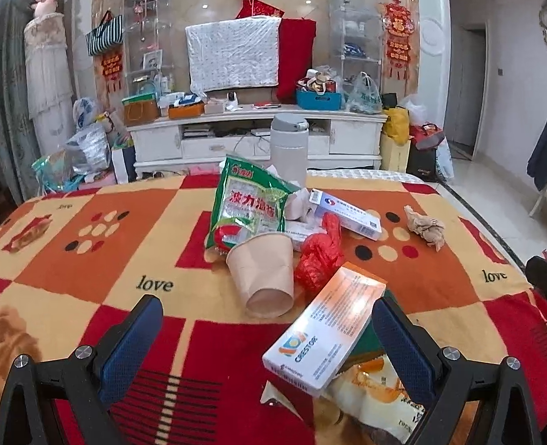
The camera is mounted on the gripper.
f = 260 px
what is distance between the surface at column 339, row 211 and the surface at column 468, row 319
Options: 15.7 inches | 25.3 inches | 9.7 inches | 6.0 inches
9.7 inches
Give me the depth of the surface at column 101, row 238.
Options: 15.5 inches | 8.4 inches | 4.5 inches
15.5 inches
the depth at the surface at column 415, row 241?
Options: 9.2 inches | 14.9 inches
14.9 inches
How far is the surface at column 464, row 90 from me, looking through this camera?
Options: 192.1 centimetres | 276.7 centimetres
276.7 centimetres
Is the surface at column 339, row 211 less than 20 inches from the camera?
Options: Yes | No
Yes
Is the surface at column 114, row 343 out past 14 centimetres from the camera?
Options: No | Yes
No
